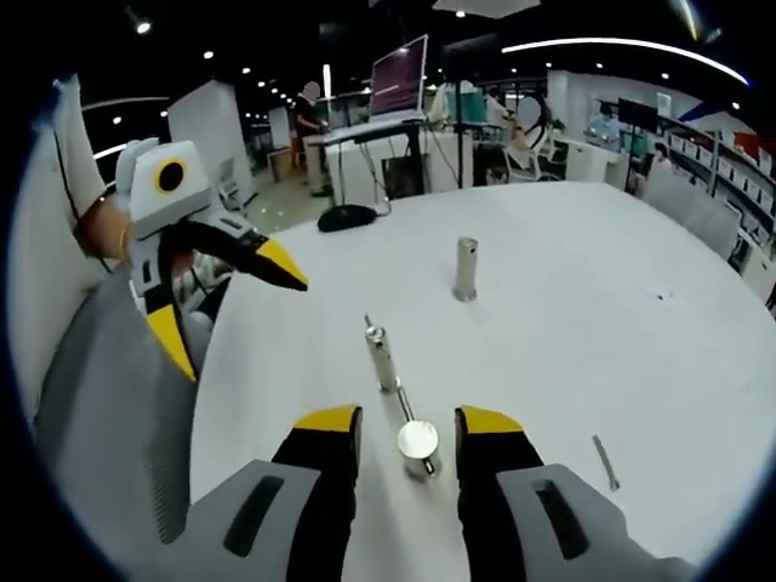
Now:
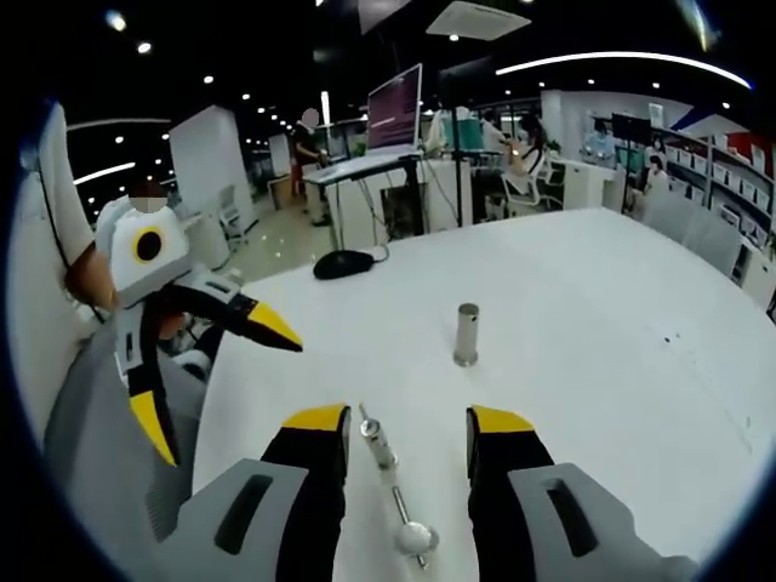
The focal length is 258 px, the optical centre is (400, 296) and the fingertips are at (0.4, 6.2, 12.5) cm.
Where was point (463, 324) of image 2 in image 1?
[462, 259]
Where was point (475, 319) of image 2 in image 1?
[474, 252]
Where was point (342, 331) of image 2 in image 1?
[345, 274]
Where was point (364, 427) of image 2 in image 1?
[369, 332]
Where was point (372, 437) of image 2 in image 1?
[377, 342]
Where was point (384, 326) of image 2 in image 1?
[386, 269]
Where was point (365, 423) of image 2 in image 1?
[370, 330]
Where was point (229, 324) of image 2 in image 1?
[238, 261]
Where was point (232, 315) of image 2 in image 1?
[240, 251]
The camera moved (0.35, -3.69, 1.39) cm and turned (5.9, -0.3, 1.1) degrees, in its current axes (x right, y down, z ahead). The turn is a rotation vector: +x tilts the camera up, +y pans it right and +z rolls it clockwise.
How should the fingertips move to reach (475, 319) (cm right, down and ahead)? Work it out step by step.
Same point in image 1: (474, 252)
Lens distortion: small
Without the rotation = (474, 252) rotated by (-5.9, 0.3, -1.1) degrees = (474, 278)
Parallax in y = 278 - 319 = -41 px
Pixels from centre = 278 - 296 = -18 px
Depth = (focal length · move down - pixels from centre · move ahead) / parallax = (258 · (-3.69) - (-18) · 1.39) / (-41) = (-952.02 - (-25.02)) / (-41) = -927 / (-41) = 22.6 cm
Right of the camera ≈ 6.8 cm
Down from the camera ≈ 2.1 cm
From the fingertips = (right, down, depth) - fingertips = (6.8, 2.1, 22.6) - (0.4, 6.2, 12.5) = (6.4, -4.1, 10.1) cm
Between the fingers? no
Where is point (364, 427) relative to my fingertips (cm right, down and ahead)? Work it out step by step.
Same point in image 1: (369, 332)
Lens distortion: too large to triangulate
Depth ≈ 14.1 cm
Right of the camera ≈ -2.2 cm
Down from the camera ≈ 7.9 cm
From the fingertips = (right, down, depth) - fingertips = (-2.2, 7.9, 14.1) - (0.4, 6.2, 12.5) = (-2.6, 1.7, 1.6) cm
Between the fingers? no
